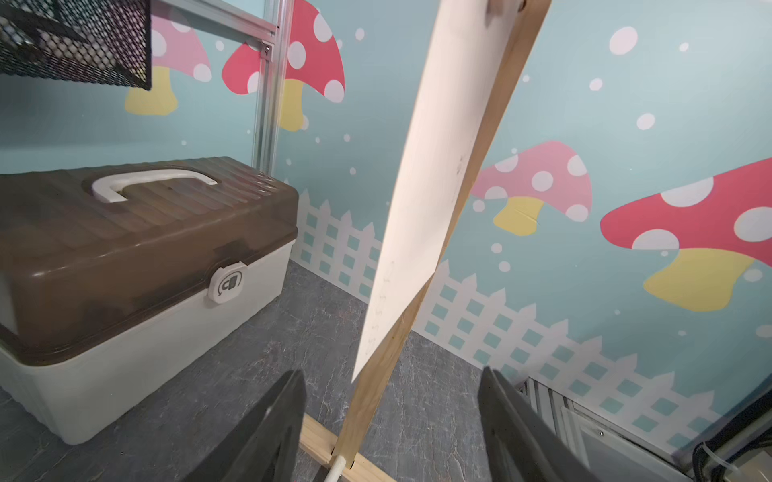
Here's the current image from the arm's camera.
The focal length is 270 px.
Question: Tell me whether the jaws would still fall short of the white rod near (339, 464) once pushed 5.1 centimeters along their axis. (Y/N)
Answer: Y

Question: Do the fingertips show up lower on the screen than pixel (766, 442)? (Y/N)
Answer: N

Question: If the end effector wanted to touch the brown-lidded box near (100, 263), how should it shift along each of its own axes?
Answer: 24.6 centimeters to the left, 3.6 centimeters down, 13.1 centimeters forward

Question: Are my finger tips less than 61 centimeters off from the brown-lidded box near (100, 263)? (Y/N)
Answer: Y

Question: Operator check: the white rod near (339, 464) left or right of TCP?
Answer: Left

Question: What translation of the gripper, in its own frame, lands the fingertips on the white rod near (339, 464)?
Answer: 6.0 centimeters to the left, 28.5 centimeters down, 10.7 centimeters forward

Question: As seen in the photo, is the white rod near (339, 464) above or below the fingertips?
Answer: Below

